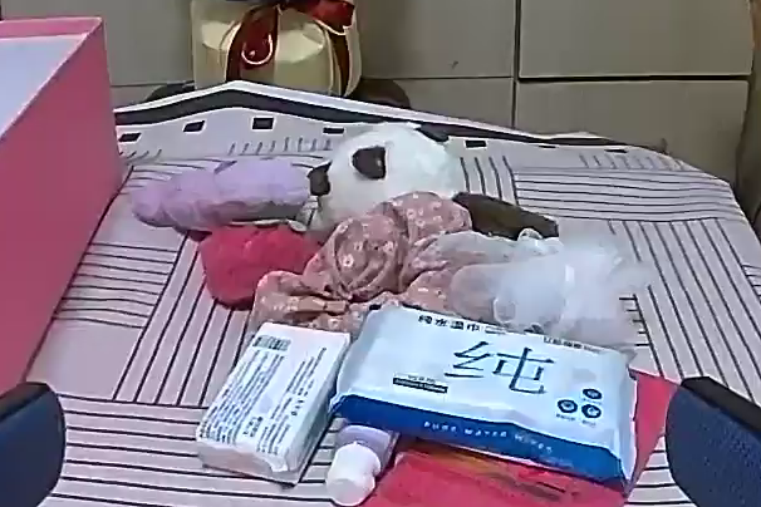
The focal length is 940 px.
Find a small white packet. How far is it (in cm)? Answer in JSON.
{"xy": [273, 399], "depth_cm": 37.6}
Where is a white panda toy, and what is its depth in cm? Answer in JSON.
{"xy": [388, 168], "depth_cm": 48.8}
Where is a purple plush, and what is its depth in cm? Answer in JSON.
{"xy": [217, 192], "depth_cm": 49.8}
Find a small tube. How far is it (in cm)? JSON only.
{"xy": [361, 461], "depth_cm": 35.2}
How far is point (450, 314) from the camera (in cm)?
43.6
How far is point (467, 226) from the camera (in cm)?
46.8
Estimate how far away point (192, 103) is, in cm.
75.6
